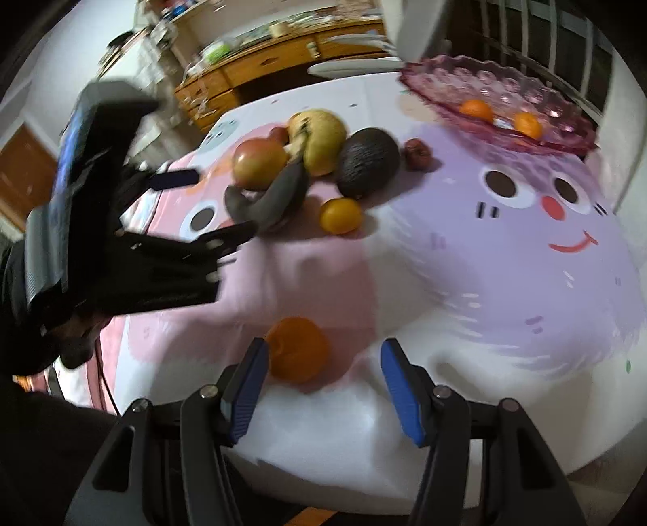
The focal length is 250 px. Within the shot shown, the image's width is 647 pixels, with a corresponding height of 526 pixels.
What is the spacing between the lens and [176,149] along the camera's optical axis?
3.845 feet

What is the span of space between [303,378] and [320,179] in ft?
0.68

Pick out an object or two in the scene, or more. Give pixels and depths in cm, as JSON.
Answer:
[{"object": "lone orange", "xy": [297, 348], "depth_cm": 15.3}]

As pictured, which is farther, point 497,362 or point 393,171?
point 393,171

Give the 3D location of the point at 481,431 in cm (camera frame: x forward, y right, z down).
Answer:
(6.2, 5.6, 5.4)

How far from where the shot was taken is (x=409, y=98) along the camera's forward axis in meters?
0.30

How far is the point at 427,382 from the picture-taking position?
85mm

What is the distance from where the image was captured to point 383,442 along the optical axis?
0.457 ft

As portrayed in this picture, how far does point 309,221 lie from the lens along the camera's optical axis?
23.6 centimetres

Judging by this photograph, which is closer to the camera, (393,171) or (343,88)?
(393,171)

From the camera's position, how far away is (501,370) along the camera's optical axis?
0.14m

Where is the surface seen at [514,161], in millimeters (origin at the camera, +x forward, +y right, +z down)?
(203, 225, -139)

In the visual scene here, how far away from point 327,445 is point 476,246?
0.20 metres

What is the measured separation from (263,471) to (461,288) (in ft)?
0.70

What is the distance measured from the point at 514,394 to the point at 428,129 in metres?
0.30

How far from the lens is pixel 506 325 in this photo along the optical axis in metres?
0.15

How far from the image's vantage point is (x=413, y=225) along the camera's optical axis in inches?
8.01

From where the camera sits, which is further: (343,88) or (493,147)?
(343,88)
